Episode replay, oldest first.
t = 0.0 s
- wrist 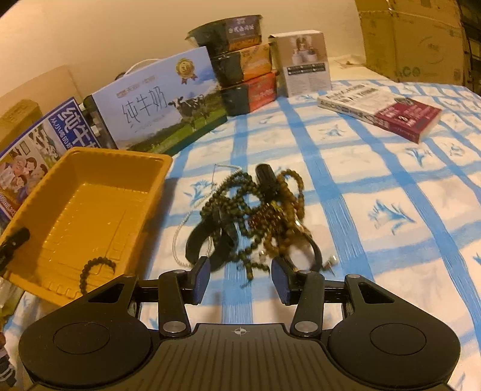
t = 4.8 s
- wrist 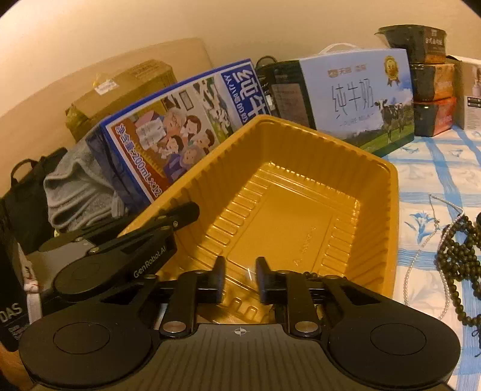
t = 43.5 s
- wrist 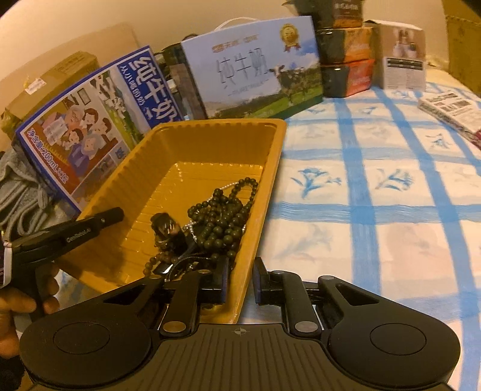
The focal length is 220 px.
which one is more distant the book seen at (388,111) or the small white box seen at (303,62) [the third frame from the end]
Looks like the small white box.
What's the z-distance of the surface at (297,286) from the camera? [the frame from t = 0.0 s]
The surface at (297,286) sits about 88 millimeters away.
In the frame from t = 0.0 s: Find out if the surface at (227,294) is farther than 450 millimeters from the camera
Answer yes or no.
No.
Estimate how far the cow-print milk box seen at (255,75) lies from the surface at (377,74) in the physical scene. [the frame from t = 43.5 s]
Just about 356 millimeters.
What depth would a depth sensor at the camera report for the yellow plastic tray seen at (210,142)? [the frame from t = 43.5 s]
About 314 millimeters.
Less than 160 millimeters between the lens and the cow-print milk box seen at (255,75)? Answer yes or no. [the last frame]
No.
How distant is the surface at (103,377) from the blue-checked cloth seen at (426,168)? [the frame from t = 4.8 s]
Somewhere around 436 millimeters.
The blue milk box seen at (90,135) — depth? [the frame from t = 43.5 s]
244 millimeters, roughly.
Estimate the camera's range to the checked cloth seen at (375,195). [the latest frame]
The camera is 225 millimeters from the checked cloth seen at (375,195).
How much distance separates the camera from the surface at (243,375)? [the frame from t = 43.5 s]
It's 40 millimeters away.
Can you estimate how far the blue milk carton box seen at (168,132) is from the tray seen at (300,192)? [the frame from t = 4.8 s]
My estimate is 184 millimeters.
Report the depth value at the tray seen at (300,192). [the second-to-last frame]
About 294 millimeters from the camera.
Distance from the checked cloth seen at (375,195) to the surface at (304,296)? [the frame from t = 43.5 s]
206 millimeters or so.
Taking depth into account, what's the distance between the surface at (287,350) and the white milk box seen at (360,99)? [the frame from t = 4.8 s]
approx 358 millimeters
